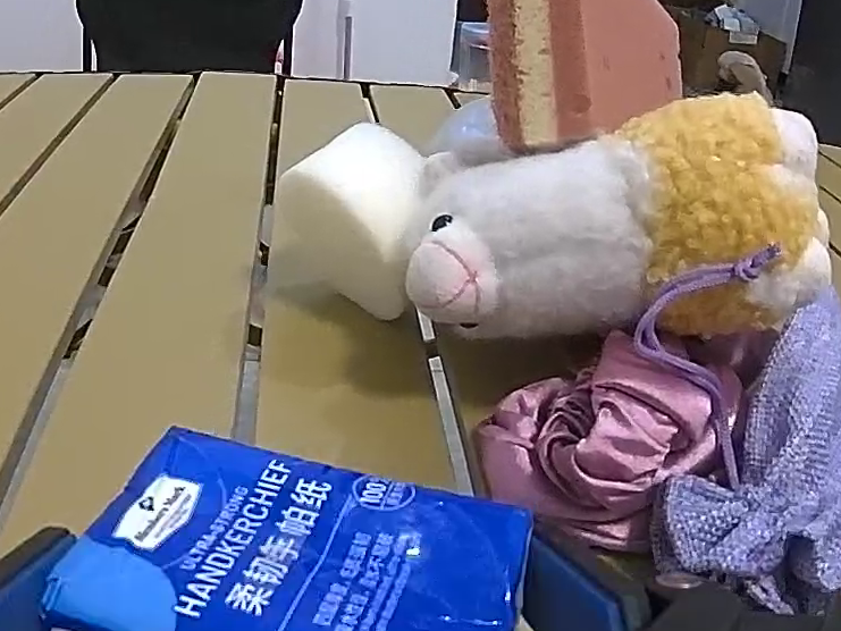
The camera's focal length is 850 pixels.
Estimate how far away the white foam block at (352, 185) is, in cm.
27.7
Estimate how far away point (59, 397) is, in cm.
24.1
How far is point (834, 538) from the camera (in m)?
0.171
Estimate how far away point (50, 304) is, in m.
0.289
